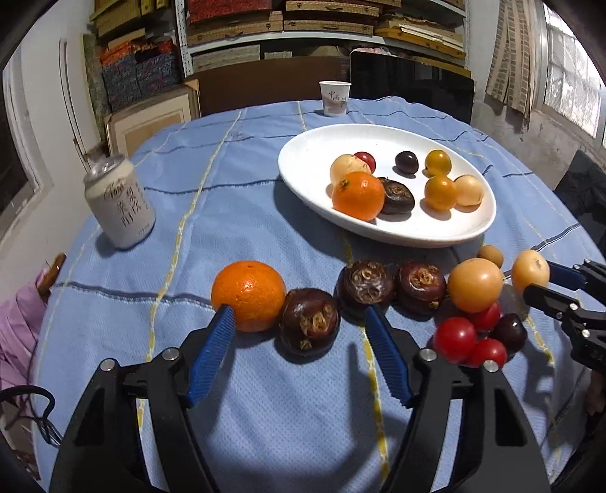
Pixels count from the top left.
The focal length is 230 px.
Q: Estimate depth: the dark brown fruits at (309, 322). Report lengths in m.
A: Roughly 0.124 m.
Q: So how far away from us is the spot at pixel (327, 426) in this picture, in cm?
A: 10.2 cm from the camera.
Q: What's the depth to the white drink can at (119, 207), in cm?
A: About 17.4 cm.
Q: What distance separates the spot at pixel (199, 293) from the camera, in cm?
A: That's 16.6 cm.
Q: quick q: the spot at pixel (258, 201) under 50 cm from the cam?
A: Yep
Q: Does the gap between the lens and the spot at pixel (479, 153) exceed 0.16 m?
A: Yep
